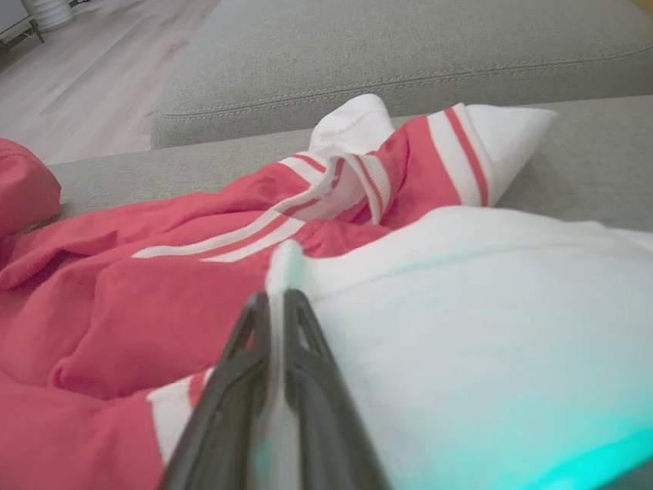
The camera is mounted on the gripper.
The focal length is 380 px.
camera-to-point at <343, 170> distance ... 14.0 centimeters.
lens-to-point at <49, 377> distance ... 11.4 centimeters.
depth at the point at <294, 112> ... 39.7 centimeters.
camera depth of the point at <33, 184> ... 18.8 centimeters.
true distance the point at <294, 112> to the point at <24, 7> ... 278.5 centimeters.
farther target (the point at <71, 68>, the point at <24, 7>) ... The point at <24, 7>.
